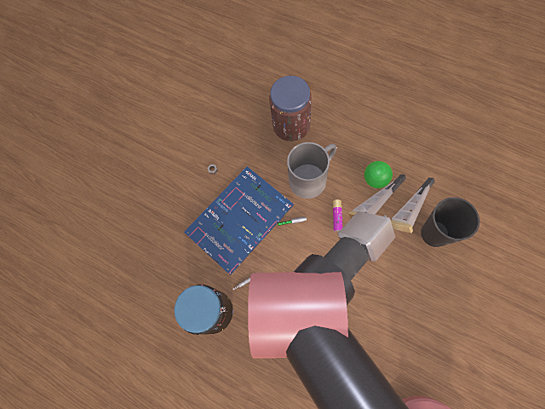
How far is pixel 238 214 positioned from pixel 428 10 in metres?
0.694

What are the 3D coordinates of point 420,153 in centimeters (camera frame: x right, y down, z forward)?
(32.0, -11.0, 82.3)

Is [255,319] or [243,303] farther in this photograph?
[243,303]

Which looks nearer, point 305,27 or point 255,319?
point 255,319

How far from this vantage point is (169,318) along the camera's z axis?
75.3 cm

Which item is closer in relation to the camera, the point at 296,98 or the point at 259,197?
the point at 296,98

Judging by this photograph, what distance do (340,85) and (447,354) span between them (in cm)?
60.8

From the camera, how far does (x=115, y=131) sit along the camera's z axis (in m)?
0.896

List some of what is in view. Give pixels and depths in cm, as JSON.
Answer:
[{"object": "cup", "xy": [450, 222], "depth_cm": 74.2}, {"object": "jar", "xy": [203, 310], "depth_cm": 63.2}, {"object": "mug", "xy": [309, 167], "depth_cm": 82.8}, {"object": "battery", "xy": [337, 216], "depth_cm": 77.4}]

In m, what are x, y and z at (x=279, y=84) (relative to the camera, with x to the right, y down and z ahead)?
(0.014, -0.236, 0.750)

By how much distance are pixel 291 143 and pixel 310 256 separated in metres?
0.397

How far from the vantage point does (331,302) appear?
1.460 feet

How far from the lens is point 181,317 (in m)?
0.631

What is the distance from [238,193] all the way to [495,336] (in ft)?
1.852

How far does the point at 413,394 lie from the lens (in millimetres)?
680

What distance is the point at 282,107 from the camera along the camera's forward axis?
2.408 feet

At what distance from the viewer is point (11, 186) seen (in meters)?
0.871

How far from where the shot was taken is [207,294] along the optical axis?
64.0 cm
